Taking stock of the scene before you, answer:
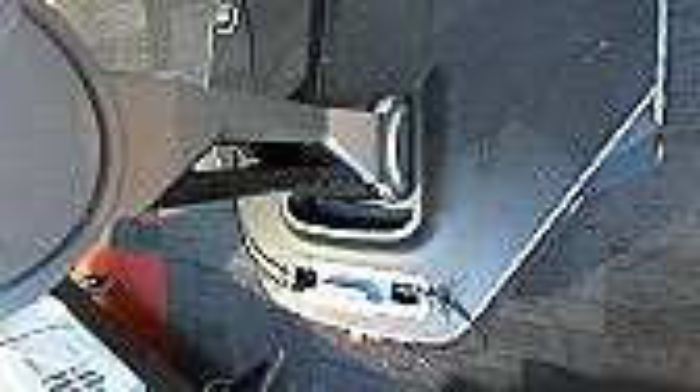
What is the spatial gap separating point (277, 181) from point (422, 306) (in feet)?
0.90

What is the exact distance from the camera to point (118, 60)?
1.26m

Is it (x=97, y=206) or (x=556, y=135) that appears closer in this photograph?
(x=97, y=206)

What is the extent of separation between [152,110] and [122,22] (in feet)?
4.39

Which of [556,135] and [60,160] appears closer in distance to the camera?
[60,160]

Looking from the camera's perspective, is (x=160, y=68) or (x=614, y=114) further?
(x=160, y=68)

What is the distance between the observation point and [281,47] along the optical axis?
0.59 m

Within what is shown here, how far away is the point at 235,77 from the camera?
639 mm

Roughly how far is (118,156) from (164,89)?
2.05 inches

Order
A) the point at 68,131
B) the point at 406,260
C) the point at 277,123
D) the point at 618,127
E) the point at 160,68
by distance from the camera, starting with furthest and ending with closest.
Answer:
the point at 160,68 → the point at 406,260 → the point at 618,127 → the point at 277,123 → the point at 68,131

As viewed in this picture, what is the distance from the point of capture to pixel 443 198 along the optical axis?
44.7 cm

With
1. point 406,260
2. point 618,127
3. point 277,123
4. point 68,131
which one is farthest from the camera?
point 406,260

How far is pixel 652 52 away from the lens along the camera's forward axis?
34.6 cm

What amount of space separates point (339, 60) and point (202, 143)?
397 mm

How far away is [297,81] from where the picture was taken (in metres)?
0.57

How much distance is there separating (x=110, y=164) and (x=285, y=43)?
48.2 cm

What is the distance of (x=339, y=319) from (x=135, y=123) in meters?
0.40

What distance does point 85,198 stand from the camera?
0.514 ft

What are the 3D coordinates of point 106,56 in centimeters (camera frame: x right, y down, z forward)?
(-84.3, -51.6, 130.3)

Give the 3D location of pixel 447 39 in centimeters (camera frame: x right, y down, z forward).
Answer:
(13.3, -19.8, 44.9)

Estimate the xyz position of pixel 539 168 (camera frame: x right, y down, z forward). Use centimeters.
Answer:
(21.7, -3.3, 39.4)

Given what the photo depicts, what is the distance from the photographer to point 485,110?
0.42m

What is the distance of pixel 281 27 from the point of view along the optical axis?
0.59 meters
